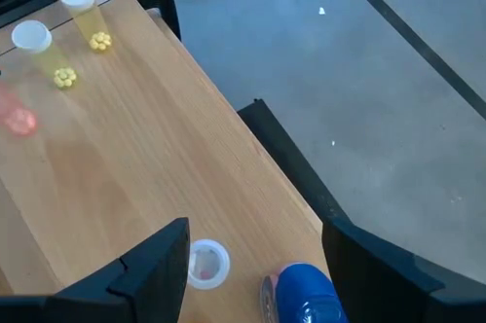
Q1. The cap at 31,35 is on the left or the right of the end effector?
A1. Left for the cap at 31,35.

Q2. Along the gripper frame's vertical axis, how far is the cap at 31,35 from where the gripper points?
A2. Should be 2.8 inches up.

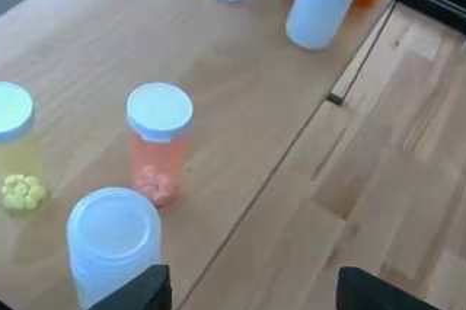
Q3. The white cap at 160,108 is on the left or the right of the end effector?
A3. Left for the white cap at 160,108.

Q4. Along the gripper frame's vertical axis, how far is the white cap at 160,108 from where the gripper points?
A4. Should be 1.1 inches up.

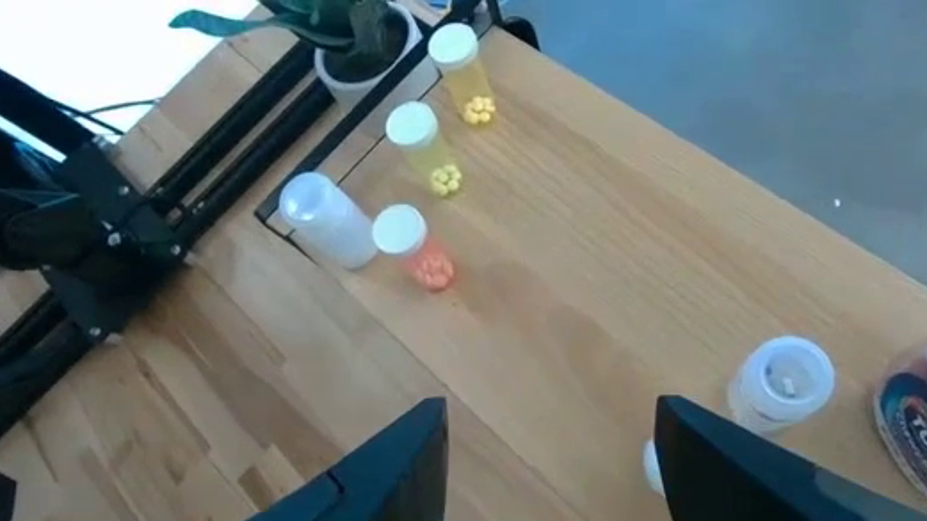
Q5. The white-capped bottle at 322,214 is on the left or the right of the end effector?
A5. Left for the white-capped bottle at 322,214.

